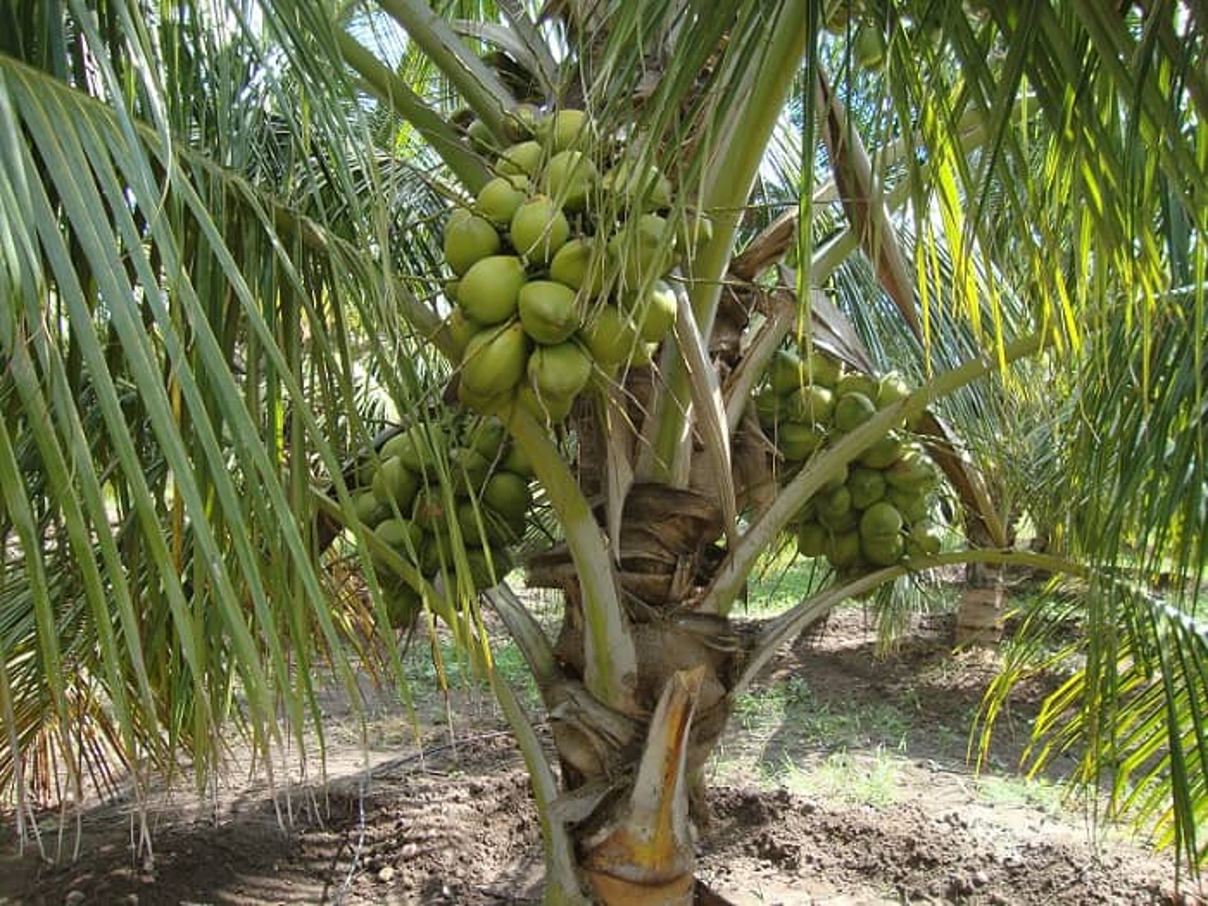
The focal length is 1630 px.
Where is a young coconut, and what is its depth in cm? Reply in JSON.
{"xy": [494, 359], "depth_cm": 455.4}
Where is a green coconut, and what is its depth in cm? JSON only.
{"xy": [642, 251], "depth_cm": 454.4}
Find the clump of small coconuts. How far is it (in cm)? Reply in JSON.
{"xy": [558, 264], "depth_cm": 453.2}
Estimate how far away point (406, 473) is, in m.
5.947
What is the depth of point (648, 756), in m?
6.019
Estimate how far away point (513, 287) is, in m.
4.566
